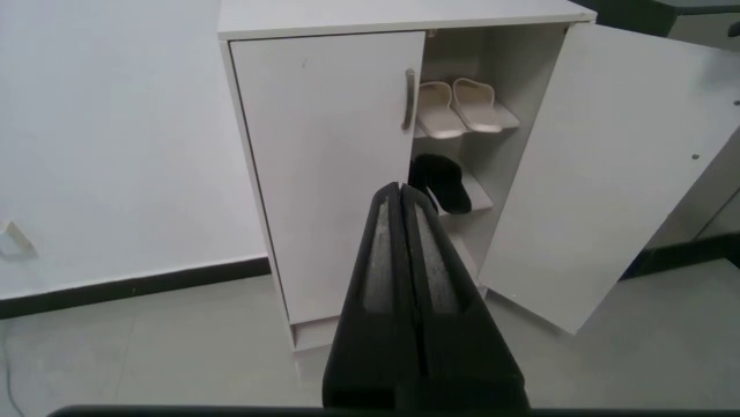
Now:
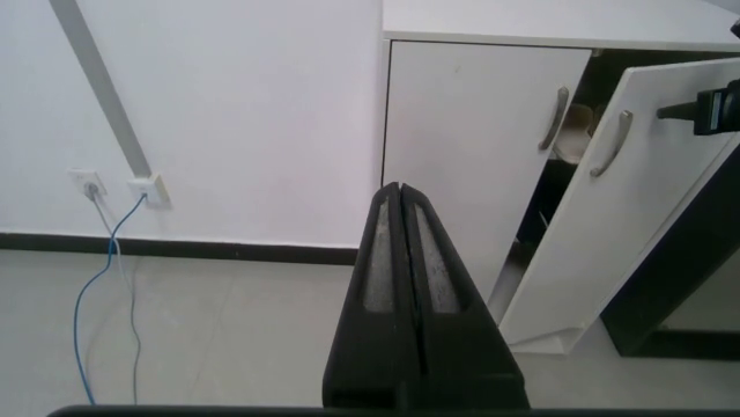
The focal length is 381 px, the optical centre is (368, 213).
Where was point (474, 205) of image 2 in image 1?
[357, 193]
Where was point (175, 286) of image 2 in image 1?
[63, 342]
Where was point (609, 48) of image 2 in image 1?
[443, 27]
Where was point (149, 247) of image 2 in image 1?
[21, 305]
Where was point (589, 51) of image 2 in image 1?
[423, 32]
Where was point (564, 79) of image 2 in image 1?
[407, 61]
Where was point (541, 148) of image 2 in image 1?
[404, 129]
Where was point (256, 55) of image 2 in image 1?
[100, 71]
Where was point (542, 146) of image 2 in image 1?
[404, 126]
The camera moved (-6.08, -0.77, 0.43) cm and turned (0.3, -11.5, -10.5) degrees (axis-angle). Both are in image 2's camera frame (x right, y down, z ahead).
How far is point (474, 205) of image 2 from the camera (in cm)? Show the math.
Match in image 1: (357, 193)
Lens distortion: small
With the camera's turn undone = (357, 193) rotated by (-0.3, 11.5, 10.5) degrees = (437, 200)
Shift in x = 437 - 474 = -37 px
Pixels from centre = 437 - 368 = 69 px
Depth = (focal length * move right - pixels from centre * move ahead) / shift = (381 * (-6.08) - 69 * 0.43) / (-37) = (-2316.48 - 29.67) / (-37) = -2346.15 / (-37) = 63.4 cm
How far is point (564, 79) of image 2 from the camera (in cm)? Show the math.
Match in image 1: (407, 61)
Lens distortion: small
With the camera's turn undone = (407, 61) rotated by (-0.3, 11.5, 10.5) degrees = (515, 73)
Shift in x = 515 - 564 = -49 px
Pixels from centre = 515 - 368 = 147 px
Depth = (focal length * move right - pixels from centre * move ahead) / shift = (381 * (-6.08) - 147 * 0.43) / (-49) = (-2316.48 - 63.21) / (-49) = -2379.69 / (-49) = 48.6 cm
